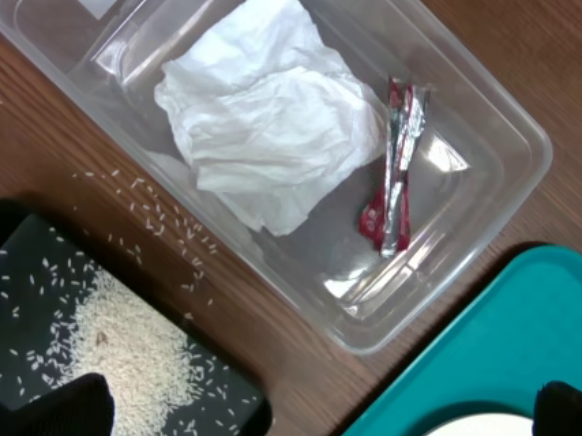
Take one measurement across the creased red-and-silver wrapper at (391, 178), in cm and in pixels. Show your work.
Physical size ≈ 12.6 cm
Edges: (381, 255), (404, 83)
Apparent size = sqrt((404 - 381)^2 + (255 - 83)^2) = 174 px
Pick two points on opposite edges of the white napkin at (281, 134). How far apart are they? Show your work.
Physical size ≈ 15.5 cm
Edges: (201, 38), (328, 191)
Apparent size = sqrt((328 - 201)^2 + (191 - 38)^2) = 199 px
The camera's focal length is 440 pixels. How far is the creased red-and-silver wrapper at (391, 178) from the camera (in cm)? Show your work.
Distance = focal length * physical size / apparent size = 440 * 12.6 / 174 = 31.9 cm
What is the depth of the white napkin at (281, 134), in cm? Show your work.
Distance = focal length * physical size / apparent size = 440 * 15.5 / 199 = 34.3 cm
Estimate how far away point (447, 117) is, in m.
0.36
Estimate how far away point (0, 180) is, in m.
0.36
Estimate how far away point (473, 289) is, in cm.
38.1
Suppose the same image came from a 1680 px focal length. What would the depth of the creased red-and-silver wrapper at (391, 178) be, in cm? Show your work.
Distance = focal length * physical size / apparent size = 1680 * 12.6 / 174 = 121.7 cm
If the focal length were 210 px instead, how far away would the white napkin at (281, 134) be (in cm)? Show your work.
Distance = focal length * physical size / apparent size = 210 * 15.5 / 199 = 16.4 cm
